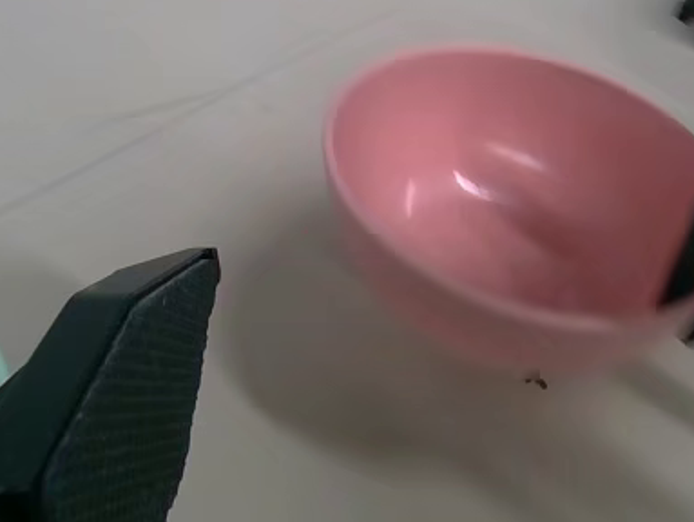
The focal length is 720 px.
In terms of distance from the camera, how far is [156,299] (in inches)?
3.21

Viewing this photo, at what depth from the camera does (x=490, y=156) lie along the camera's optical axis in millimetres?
292

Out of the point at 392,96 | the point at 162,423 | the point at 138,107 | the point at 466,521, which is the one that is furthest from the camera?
the point at 138,107

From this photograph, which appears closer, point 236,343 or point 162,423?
point 162,423

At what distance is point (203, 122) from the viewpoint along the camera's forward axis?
0.358 m

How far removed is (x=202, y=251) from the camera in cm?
10.0

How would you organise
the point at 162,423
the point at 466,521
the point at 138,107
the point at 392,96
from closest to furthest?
the point at 162,423 → the point at 466,521 → the point at 392,96 → the point at 138,107

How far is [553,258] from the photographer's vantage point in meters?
0.276

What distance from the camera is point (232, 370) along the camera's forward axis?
25.0cm

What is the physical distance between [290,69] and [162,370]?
33.2 cm

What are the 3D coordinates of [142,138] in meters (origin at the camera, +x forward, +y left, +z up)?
(0.350, 0.099, 0.060)

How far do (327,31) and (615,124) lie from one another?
20.8cm

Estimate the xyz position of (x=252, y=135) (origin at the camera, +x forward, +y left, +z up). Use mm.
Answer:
(350, 45, 62)

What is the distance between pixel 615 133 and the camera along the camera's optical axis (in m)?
0.274

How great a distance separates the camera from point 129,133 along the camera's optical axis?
354 millimetres

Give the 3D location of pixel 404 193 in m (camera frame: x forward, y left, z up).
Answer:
(0.281, -0.023, 0.027)

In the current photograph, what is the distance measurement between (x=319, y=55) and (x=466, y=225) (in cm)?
17.0

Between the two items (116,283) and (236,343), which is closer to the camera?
(116,283)

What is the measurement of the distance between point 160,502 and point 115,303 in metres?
0.023

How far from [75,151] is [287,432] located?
188 mm

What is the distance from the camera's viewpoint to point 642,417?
233 mm

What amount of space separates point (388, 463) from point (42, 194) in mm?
198
